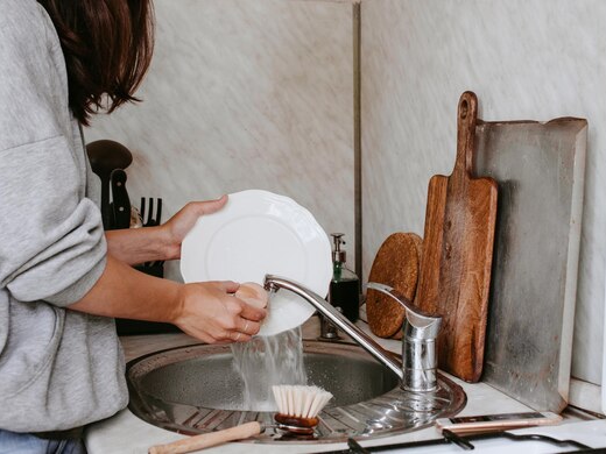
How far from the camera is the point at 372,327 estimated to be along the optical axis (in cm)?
160

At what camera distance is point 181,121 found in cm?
181

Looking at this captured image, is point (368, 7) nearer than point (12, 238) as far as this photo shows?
No

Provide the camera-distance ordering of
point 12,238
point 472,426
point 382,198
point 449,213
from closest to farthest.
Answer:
point 12,238 → point 472,426 → point 449,213 → point 382,198

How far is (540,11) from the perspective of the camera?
1.19 metres

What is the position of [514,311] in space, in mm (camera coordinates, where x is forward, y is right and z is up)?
(1161, 313, -125)

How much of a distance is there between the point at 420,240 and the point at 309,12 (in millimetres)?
685

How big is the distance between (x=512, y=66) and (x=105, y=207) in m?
0.86

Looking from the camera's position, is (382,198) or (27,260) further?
(382,198)

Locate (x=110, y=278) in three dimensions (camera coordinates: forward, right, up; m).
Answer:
(0.93, -0.23, -0.06)

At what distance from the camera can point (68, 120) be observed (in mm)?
938

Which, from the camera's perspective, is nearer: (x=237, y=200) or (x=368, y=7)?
(x=237, y=200)

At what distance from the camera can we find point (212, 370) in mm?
1570

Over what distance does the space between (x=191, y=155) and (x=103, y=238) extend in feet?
3.03

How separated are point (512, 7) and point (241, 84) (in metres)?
0.76

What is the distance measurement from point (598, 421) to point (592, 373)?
124 millimetres

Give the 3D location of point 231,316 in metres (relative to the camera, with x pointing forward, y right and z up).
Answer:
(1.10, -0.10, -0.13)

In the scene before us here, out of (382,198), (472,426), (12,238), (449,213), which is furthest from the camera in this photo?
(382,198)

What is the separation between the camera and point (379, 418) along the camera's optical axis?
1112 millimetres

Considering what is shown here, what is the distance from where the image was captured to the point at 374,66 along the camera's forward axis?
6.01ft

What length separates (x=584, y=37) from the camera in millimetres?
1100

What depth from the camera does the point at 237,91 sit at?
185 centimetres

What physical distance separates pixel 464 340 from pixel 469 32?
1.80 feet
